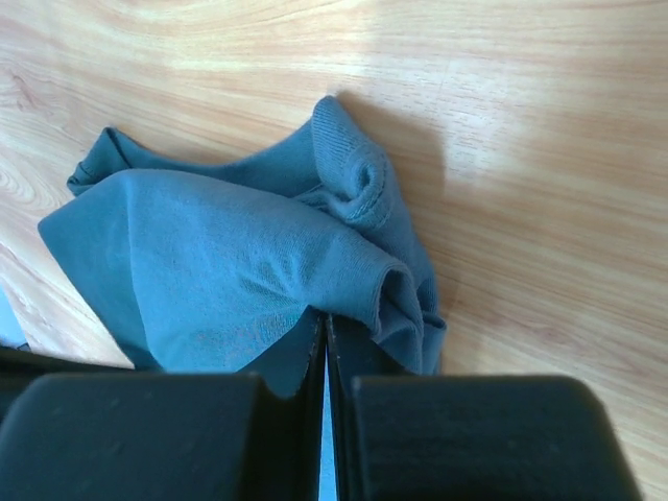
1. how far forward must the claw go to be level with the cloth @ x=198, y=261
1.6 centimetres
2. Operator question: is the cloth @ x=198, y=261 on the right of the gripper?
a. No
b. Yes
a
